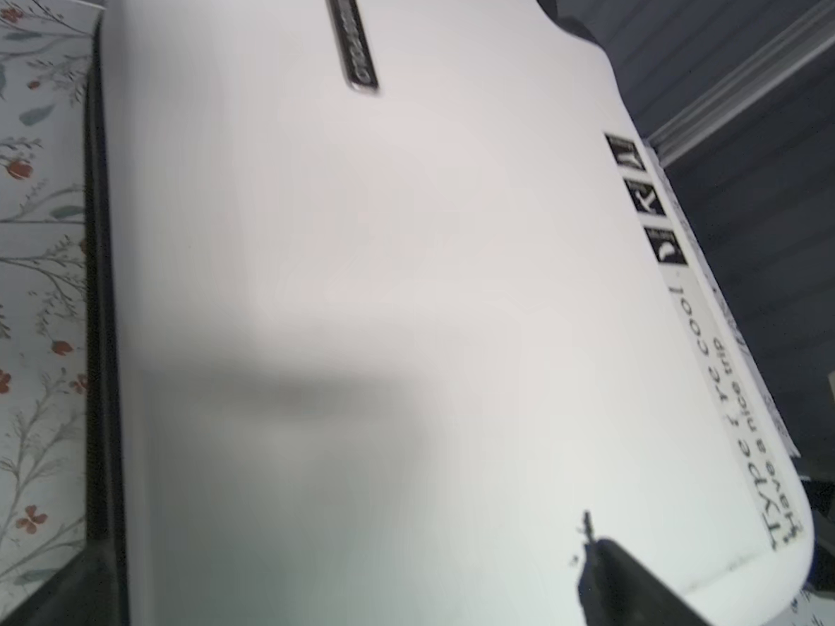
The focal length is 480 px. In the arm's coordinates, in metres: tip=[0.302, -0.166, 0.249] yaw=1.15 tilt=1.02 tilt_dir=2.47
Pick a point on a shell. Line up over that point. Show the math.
Shell: pixel (365, 313)
Where the gripper would land: (295, 573)
Gap right in the picture ≈ 0.018 m
Gap up in the picture ≈ 0.068 m
Picture right, in the arm's axes = (cos(yaw), sin(yaw)) = (cos(1.15), sin(1.15)) = (0.408, 0.913)
Picture up, in the arm's axes = (-sin(yaw), cos(yaw)) = (-0.913, 0.408)
Move = gap right · picture right + gap up · picture up = 0.018 · (0.408, 0.913) + 0.068 · (-0.913, 0.408) = (-0.055, 0.044) m
Target = tip + move = (0.302, -0.166) + (-0.055, 0.044) = (0.247, -0.122) m
Distance to move = √((-0.055)² + 0.044²) = 0.070 m
Lined up before moving (within 0.02 m)? 0.070 ≥ 0.02, so no
